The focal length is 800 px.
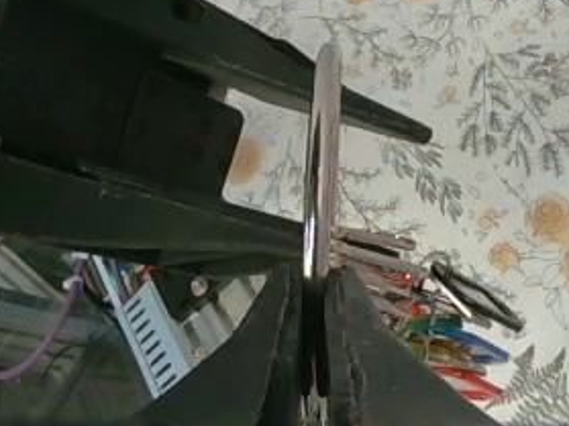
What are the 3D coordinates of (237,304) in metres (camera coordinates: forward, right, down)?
(0.611, -0.035, 0.069)

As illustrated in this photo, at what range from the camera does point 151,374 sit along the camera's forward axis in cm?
63.4

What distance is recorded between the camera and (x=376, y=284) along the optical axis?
22.1 centimetres

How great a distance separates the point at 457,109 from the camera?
552 millimetres

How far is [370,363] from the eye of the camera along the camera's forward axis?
3.71 inches

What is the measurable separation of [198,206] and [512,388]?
31.8cm

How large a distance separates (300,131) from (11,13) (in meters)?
0.420

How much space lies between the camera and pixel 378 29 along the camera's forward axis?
61.0 centimetres

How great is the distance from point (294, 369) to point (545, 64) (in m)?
0.478

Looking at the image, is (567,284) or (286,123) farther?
(286,123)

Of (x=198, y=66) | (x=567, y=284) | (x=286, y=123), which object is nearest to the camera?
(x=198, y=66)

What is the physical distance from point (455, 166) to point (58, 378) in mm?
739

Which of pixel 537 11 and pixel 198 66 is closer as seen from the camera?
pixel 198 66

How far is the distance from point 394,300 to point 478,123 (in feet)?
1.133

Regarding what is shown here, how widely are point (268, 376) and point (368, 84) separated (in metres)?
0.526

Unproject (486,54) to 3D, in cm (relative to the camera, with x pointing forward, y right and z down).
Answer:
(55.1, 14.2, -11.2)

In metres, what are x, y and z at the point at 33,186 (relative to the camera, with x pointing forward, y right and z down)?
(0.211, -0.065, -0.007)

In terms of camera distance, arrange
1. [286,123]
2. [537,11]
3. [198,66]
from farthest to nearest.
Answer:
[286,123]
[537,11]
[198,66]

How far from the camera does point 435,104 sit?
563mm

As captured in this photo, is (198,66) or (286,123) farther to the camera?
(286,123)

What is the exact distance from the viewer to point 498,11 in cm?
55.5

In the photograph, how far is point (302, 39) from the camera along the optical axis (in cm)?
64.8

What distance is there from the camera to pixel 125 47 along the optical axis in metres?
0.234
